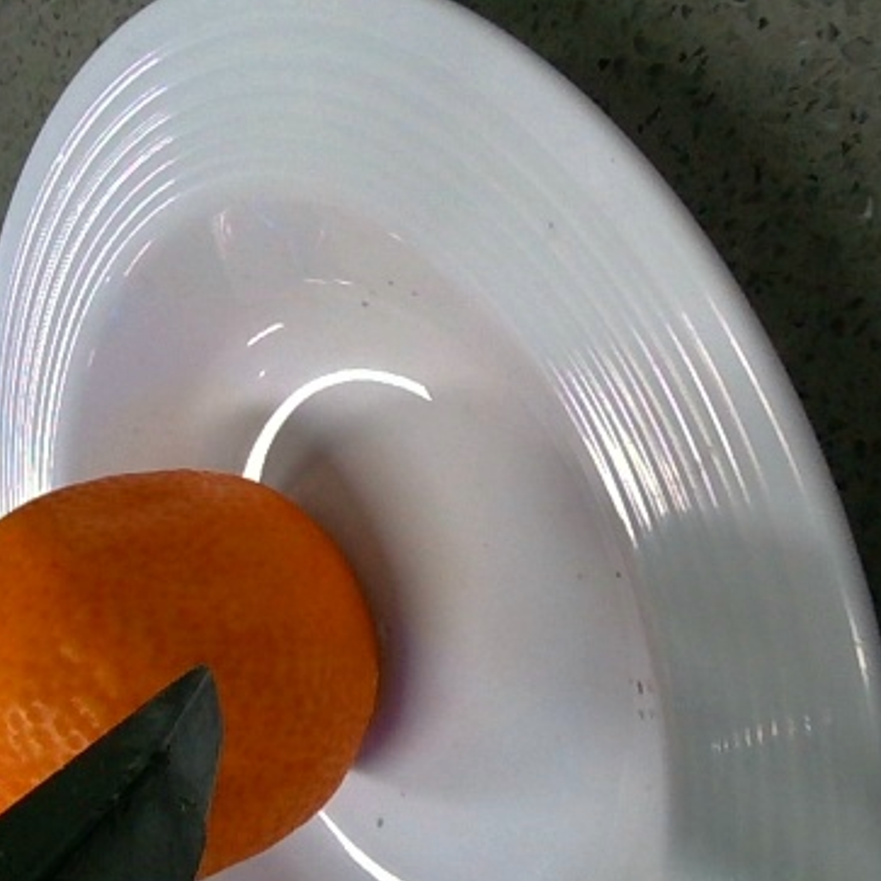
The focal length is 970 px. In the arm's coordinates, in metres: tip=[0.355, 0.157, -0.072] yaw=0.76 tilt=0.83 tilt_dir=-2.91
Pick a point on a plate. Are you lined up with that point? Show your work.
Plate: pixel (688, 513)
Where the gripper would land, going straight down: (669, 660)
Offset right in the image ≈ 0.002 m
Offset up in the image ≈ 0.017 m
Image right, in the arm's axes = (cos(yaw), sin(yaw)) = (cos(0.76), sin(0.76)) = (0.725, 0.689)
Image up, in the arm's axes = (-sin(yaw), cos(yaw)) = (-0.689, 0.725)
Move = offset right × image right + offset up × image up = 0.002 × (0.725, 0.689) + 0.017 × (-0.689, 0.725) = (-0.010, 0.014) m
New position = tip + move = (0.355, 0.157) + (-0.010, 0.014) = (0.345, 0.171) m
Length of the move = √((-0.010)² + 0.014²) = 0.017 m
Lined up (within 0.02 m)? 0.017 < 0.02, so yes
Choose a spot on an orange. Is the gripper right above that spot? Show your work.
Orange: pixel (156, 637)
Where the gripper would land, going straight down: (669, 660)
Offset right in the image ≈ -0.074 m
Offset up in the image ≈ -0.010 m (measured in the arm's xy plane; from this camera angle, the point appears above the landing spot)
Image right, in the arm's axes = (cos(yaw), sin(yaw)) = (cos(0.76), sin(0.76)) = (0.725, 0.689)
Image up, in the arm's axes = (-sin(yaw), cos(yaw)) = (-0.689, 0.725)
Move = offset right × image right + offset up × image up = -0.074 × (0.725, 0.689) + (-0.010) × (-0.689, 0.725) = (-0.047, -0.058) m
New position = tip + move = (0.355, 0.157) + (-0.047, -0.058) = (0.308, 0.099) m
Length of the move = √((-0.047)² + (-0.058)²) = 0.075 m
Lined up (within 0.02 m)? 0.075 ≥ 0.02, so no
